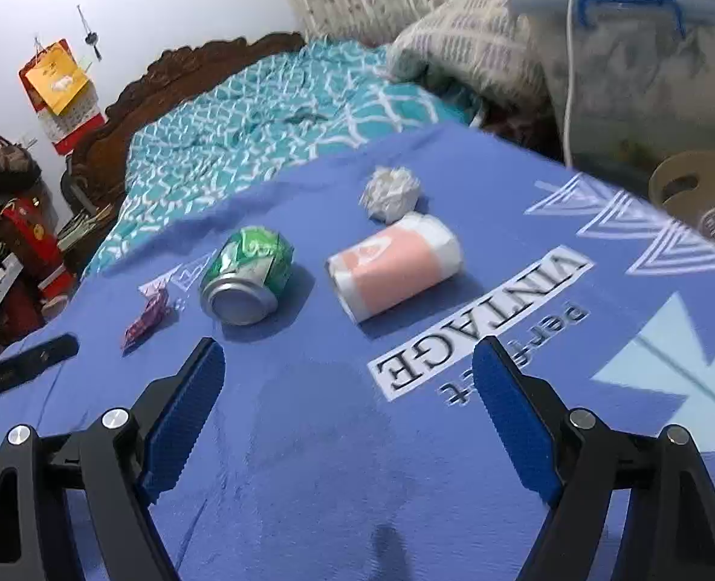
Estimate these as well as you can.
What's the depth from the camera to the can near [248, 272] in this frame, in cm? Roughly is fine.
Roughly 29 cm from the viewpoint.

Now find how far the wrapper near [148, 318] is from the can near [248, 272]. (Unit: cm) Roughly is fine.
About 16 cm, straight-line.

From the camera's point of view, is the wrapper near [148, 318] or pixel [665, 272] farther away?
The wrapper near [148, 318] is deeper.

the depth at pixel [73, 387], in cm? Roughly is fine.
It's about 33 cm away.

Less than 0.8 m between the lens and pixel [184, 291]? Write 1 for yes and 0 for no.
1

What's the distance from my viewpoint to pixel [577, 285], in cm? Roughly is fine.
22 cm from the camera.

